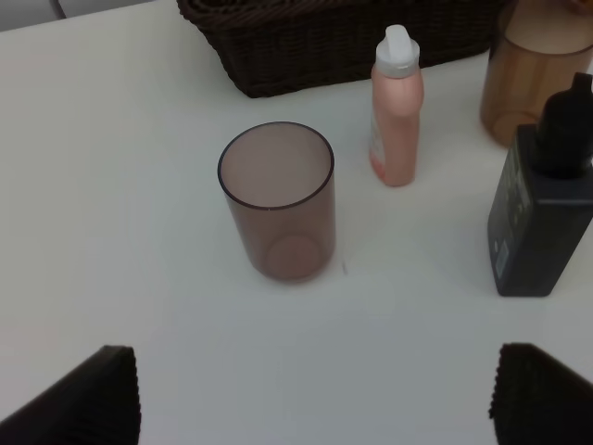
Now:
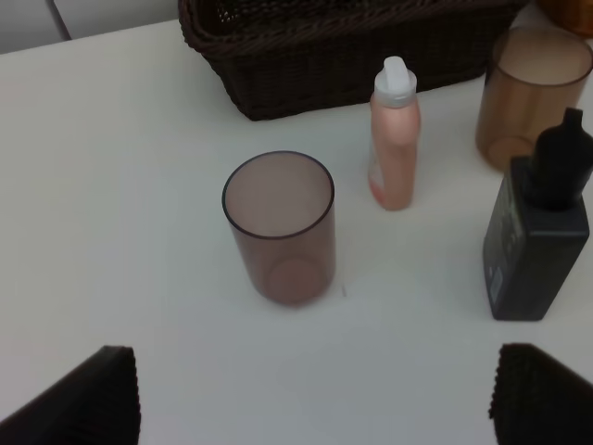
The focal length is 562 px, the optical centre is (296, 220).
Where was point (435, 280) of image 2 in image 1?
[439, 257]
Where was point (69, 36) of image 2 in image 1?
[64, 15]
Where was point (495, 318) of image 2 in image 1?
[500, 294]
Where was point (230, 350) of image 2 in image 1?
[228, 328]
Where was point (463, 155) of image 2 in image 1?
[467, 131]
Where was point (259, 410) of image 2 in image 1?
[258, 388]
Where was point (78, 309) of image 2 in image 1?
[72, 287]
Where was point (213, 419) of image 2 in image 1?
[210, 397]
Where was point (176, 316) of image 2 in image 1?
[173, 294]
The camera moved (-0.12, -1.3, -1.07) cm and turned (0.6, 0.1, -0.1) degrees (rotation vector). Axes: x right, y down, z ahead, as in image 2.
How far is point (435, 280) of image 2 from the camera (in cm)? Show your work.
Same point in image 1: (439, 257)
Lens distortion: small
Without the rotation = (439, 257) rotated by (-0.6, -0.1, 0.1) degrees = (438, 263)
Disparity in y = 263 - 280 = -17 px
Pixels from centre = 263 - 220 = 43 px
Depth = (focal length · move down - pixels from centre · move ahead) / disparity = (562 · (-1.3) - 43 · (-1.07)) / (-17) = (-730.6 - (-46.01)) / (-17) = -684.59 / (-17) = 40.3 cm
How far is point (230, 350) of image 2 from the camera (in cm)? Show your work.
Same point in image 1: (228, 328)
Lens distortion: small
Without the rotation = (228, 328) rotated by (-0.6, -0.1, 0.1) degrees = (227, 334)
Disparity in y = 334 - 350 = -16 px
Pixels from centre = 334 - 220 = 114 px
Depth = (focal length · move down - pixels from centre · move ahead) / disparity = (562 · (-1.3) - 114 · (-1.07)) / (-16) = (-730.6 - (-121.98)) / (-16) = -608.62 / (-16) = 38.0 cm
